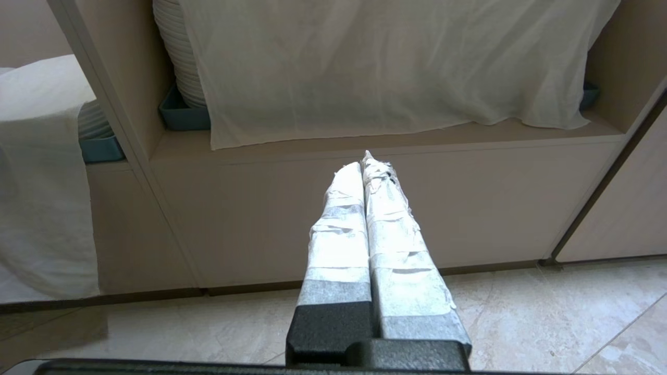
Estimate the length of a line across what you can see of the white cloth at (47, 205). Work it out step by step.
Physical span ≈ 44.4 cm
Edge pixels: (45, 60), (49, 299)
Apparent span = √((49 − 45)² + (299 − 60)²) = 239 px
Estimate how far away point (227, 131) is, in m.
0.569
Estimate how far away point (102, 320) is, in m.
0.767
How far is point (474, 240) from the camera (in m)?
0.738
